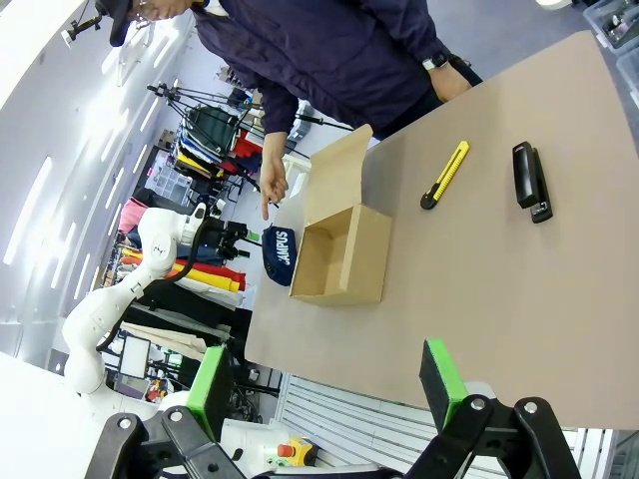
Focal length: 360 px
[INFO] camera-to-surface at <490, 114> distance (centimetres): 57.7
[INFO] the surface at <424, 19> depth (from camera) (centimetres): 66.1
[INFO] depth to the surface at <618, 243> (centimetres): 32.7
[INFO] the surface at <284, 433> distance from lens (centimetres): 104.0
